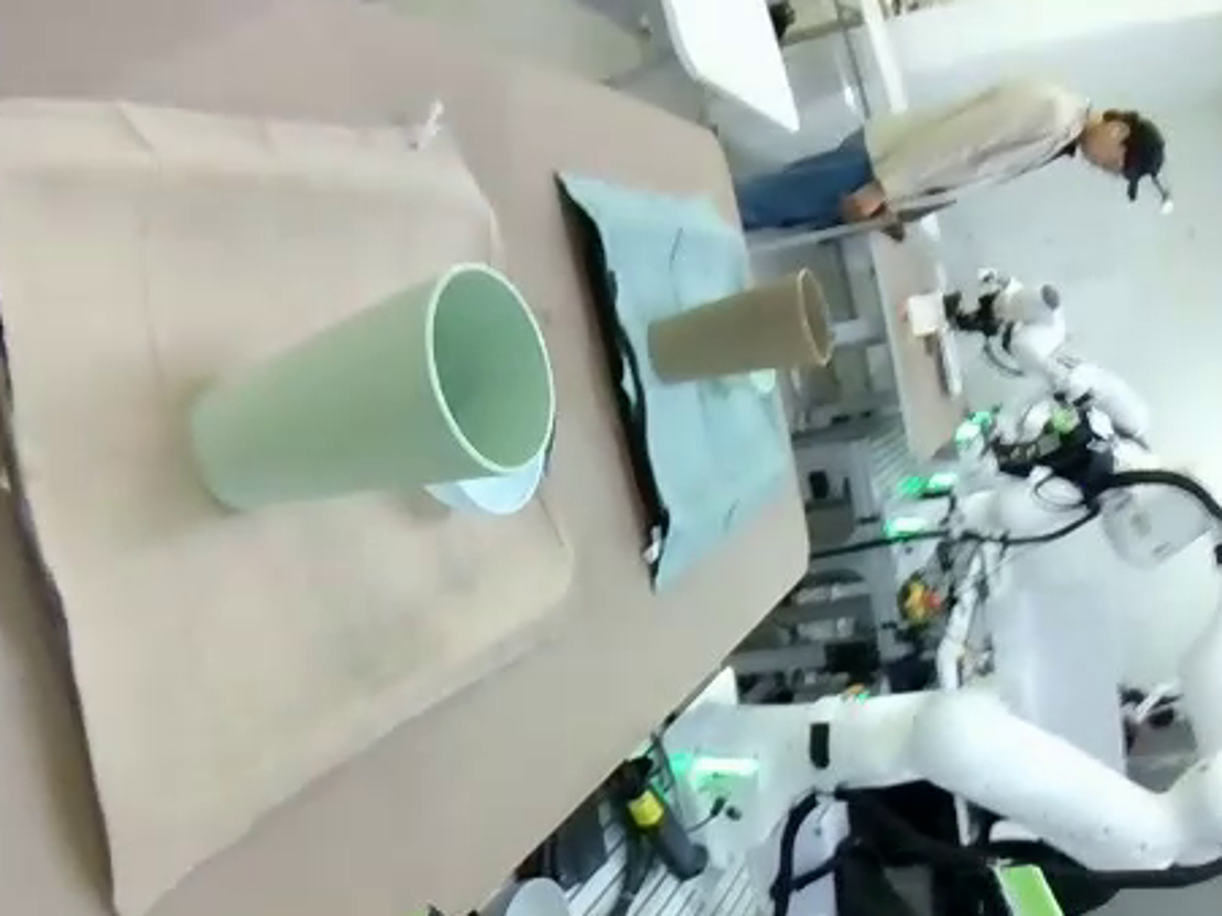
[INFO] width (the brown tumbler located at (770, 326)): 6.9 cm
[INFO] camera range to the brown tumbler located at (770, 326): 84.5 cm
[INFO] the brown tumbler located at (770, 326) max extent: 16.8 cm
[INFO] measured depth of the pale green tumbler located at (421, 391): 33.8 cm
